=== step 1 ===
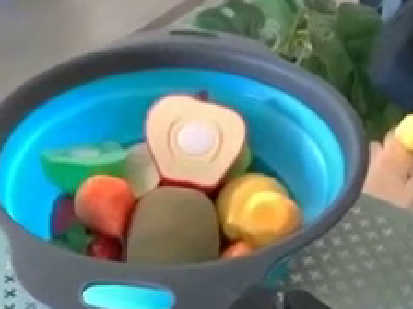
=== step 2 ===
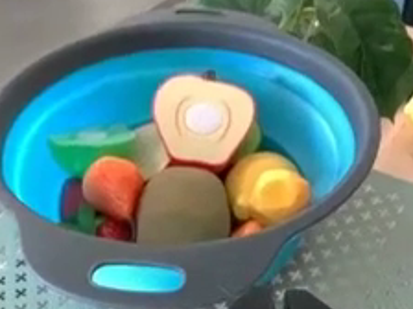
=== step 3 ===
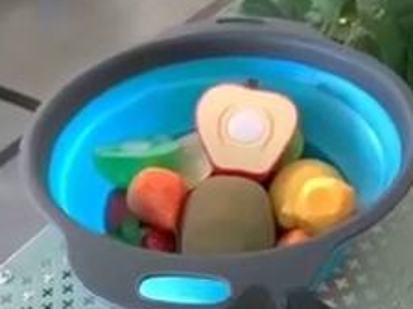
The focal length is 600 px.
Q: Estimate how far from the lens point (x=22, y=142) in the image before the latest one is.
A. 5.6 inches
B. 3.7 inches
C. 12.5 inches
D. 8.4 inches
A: C
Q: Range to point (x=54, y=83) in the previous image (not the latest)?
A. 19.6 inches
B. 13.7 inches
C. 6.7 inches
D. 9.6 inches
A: B
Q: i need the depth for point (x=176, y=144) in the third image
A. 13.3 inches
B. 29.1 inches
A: A
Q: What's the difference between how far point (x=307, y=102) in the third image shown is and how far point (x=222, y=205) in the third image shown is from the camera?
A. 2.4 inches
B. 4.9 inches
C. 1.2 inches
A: A
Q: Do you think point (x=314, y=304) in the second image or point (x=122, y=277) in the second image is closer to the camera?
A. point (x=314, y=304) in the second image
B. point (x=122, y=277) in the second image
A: A
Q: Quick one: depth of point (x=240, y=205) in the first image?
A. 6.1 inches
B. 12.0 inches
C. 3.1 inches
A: B
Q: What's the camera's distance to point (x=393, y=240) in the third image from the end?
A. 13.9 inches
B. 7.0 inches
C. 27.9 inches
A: A
